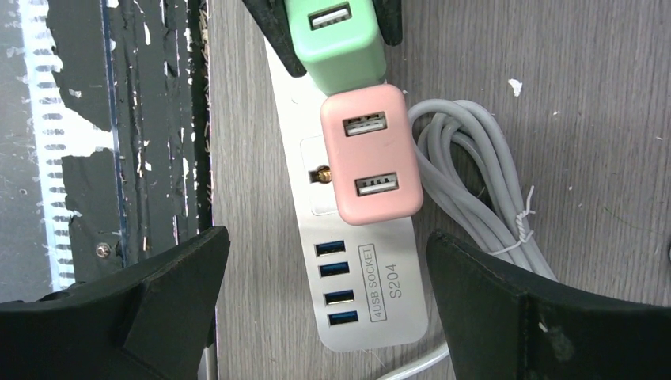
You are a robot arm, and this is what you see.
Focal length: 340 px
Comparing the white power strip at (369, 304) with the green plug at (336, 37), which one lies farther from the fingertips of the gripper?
the green plug
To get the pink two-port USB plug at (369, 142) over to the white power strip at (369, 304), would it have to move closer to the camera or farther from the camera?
farther
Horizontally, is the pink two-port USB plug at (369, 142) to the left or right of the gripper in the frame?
right
